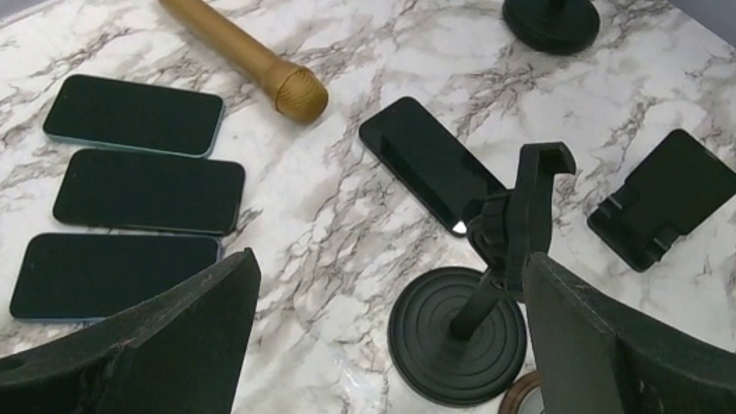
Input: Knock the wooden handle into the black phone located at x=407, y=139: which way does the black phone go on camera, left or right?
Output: right
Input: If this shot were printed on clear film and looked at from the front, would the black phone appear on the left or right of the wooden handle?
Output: right
